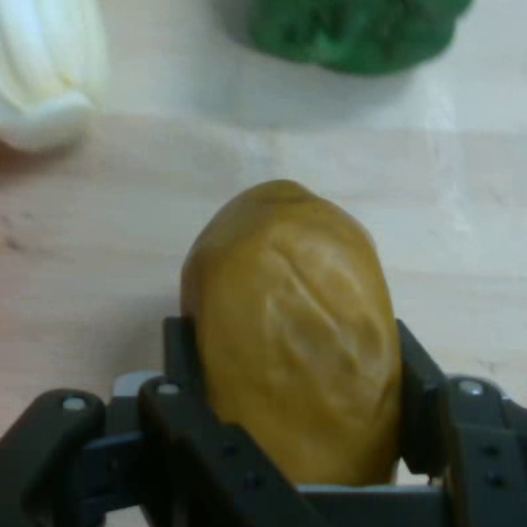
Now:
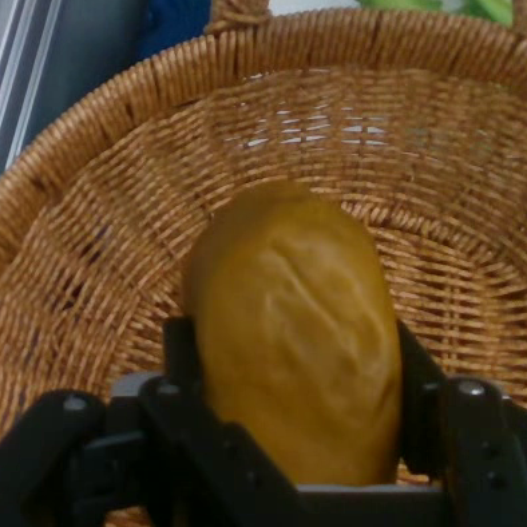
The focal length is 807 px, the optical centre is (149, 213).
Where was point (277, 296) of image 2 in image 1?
moved
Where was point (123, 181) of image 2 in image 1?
out of view
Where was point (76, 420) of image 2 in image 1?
on the gripper
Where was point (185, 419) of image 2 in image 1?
on the gripper
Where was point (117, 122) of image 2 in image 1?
out of view
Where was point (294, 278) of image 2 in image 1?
moved
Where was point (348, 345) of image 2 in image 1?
moved
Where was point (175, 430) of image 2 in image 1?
on the gripper
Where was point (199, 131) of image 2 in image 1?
out of view
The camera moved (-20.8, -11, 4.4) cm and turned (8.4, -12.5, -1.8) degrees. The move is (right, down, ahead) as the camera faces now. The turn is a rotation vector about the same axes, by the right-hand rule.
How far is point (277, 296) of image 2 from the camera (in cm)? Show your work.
In image 1: it moved, so can't triangulate
Estimated depth ≈ 15.2 cm
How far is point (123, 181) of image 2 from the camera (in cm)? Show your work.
In image 1: out of view, so can't triangulate
Estimated depth ≈ 31.7 cm
